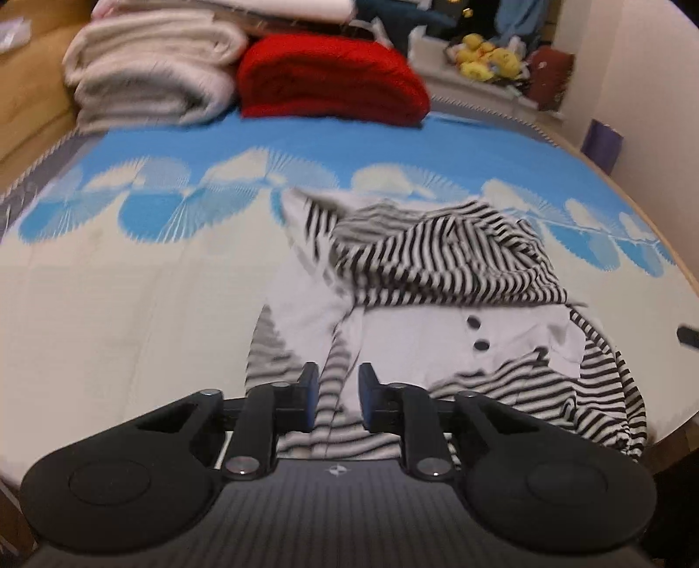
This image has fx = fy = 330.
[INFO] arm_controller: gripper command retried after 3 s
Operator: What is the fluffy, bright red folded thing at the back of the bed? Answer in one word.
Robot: Blanket
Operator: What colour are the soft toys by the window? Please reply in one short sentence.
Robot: The soft toys are mostly yellow.
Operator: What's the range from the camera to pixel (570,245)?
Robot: Roughly 577 millimetres
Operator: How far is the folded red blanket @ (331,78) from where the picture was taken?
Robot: Roughly 753 millimetres
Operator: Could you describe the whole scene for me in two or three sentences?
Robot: A black gripper reaches toward a bed where a striped garment with white parts lies spread out. The sheet is pale with a blue band and fan-shaped patterns, and thick folded bedding is stacked at the back. Some soft toys sit on a ledge in the background.
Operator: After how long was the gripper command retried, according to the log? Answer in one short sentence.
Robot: The gripper command was retried after 3 s.
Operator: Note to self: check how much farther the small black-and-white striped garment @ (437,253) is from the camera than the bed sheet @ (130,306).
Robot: Roughly 78 millimetres
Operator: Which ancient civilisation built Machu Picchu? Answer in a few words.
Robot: The Inca civilisation
